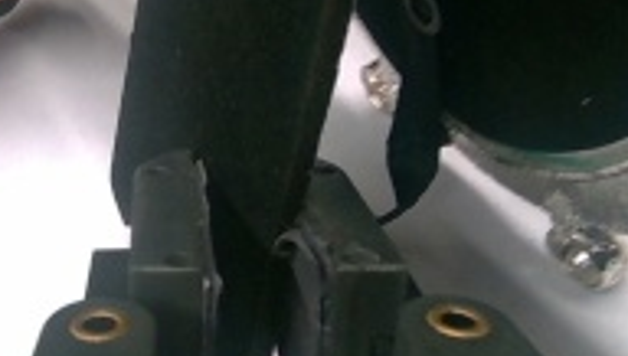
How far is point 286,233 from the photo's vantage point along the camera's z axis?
0.085 m

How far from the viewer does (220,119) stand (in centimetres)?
9.4

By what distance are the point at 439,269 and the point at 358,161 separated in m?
0.034

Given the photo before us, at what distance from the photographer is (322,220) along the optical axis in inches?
3.32

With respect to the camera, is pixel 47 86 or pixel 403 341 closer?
pixel 403 341

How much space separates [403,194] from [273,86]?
7.2 centimetres

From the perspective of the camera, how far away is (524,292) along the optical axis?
0.140 meters

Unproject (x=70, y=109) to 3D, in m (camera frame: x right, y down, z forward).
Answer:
(-0.076, -0.022, 0.214)

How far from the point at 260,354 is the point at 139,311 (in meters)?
0.026

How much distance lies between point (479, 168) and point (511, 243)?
1.7 centimetres

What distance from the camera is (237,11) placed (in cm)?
9.0

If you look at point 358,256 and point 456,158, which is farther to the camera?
point 456,158

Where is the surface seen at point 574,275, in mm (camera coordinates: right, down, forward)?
(45, 18, 139)

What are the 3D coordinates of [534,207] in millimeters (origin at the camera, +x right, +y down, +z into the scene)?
(41, 6, 146)

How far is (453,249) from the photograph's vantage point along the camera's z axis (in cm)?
14.9

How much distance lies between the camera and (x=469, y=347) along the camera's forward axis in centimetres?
6.7

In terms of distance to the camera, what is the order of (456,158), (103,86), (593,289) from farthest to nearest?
(103,86) > (456,158) > (593,289)

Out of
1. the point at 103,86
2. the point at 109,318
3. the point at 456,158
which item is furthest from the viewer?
the point at 103,86

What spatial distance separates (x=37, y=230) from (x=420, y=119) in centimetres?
11.0

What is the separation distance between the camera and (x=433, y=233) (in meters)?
0.152

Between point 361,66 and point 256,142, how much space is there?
0.331 feet

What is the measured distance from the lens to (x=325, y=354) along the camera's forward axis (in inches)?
3.00
